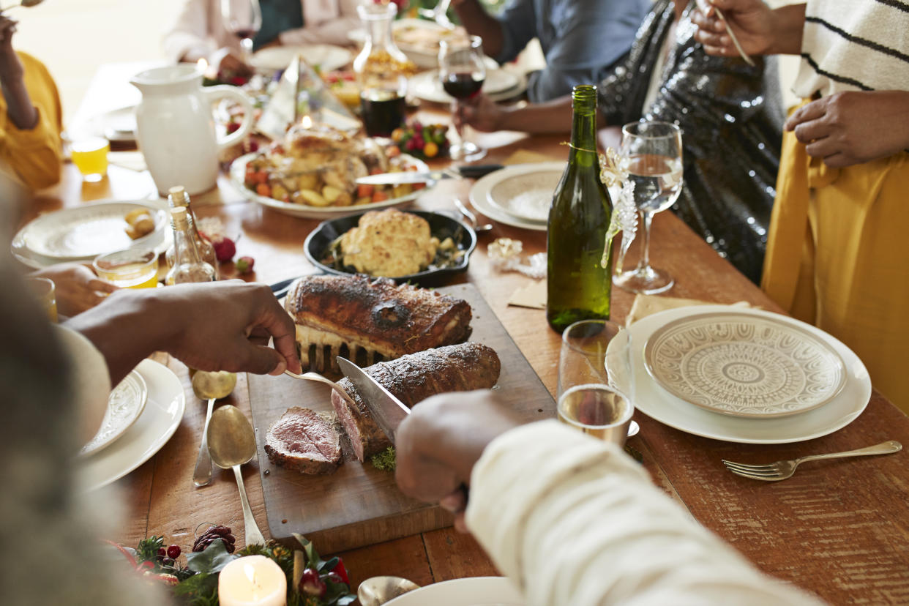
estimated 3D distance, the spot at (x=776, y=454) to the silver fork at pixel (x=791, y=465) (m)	0.03
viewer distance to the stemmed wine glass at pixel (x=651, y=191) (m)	1.31
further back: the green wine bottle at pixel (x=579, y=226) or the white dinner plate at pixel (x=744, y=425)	green wine bottle
